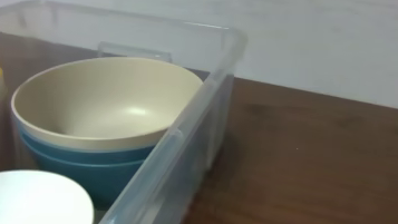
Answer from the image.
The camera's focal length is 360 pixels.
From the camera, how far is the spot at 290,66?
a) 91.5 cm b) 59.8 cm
b)

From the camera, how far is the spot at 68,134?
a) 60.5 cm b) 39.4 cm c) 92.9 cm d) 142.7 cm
b)

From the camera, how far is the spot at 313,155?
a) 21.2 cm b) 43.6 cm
b)

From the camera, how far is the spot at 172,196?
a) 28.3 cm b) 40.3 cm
a)

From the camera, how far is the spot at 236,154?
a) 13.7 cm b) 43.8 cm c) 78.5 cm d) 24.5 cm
b)

